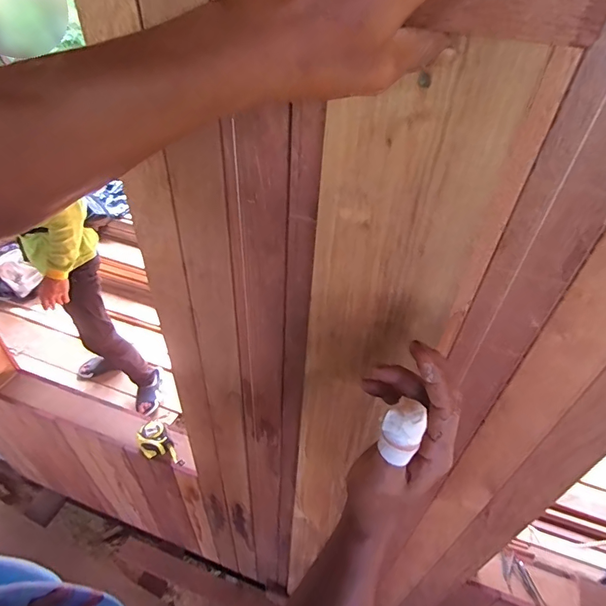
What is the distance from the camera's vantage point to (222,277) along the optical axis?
1.571 ft

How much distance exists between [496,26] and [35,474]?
66.54 inches

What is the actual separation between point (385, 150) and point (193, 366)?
44.2 cm

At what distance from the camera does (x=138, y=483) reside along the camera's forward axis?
1036 mm

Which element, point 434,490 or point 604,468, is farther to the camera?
point 604,468

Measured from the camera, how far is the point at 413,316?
39.2 cm

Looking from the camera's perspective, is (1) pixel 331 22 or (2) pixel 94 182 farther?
(2) pixel 94 182

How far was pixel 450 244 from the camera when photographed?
0.341 m

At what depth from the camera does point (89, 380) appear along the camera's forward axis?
6.123 ft

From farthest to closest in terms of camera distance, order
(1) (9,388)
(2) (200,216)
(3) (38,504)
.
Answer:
(3) (38,504) > (1) (9,388) > (2) (200,216)

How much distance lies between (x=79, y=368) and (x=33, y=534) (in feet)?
2.353

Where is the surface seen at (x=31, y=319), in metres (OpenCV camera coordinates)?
(-1.431, 0.087, 2.118)

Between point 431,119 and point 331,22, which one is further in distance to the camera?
point 431,119

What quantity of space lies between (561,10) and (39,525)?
181.5 cm

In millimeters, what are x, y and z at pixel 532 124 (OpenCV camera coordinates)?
(156, -122, 273)

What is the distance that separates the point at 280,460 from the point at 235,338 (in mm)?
270

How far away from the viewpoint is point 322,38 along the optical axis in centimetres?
19.0

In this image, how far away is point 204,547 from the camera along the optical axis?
49.88 inches

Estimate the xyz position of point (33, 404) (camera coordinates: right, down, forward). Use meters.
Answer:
(-0.690, 0.260, 1.026)

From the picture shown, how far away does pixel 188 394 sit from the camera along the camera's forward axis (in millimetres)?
666

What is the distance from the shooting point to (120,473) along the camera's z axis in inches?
41.57

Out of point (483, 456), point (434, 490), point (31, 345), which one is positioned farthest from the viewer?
point (31, 345)

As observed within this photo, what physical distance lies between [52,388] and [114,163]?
104.7cm
